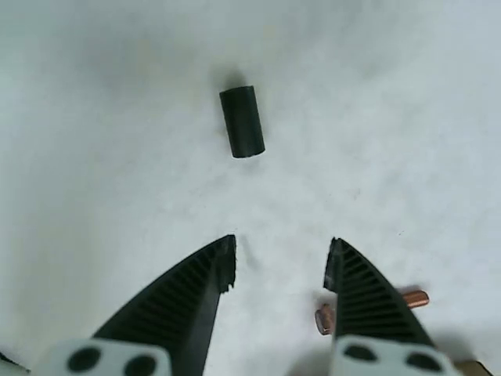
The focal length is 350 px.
Operator: What would a ruler say the sleeve located at (241, 121) is, lengthwise?
Robot: 3.3cm.
Operator: The sleeve located at (241, 121): how wide?
Robot: 1.6cm.
Operator: Which one is less deep in the scene, the bolt located at (414, 298) or the sleeve located at (241, 121)?
Robot: The sleeve.
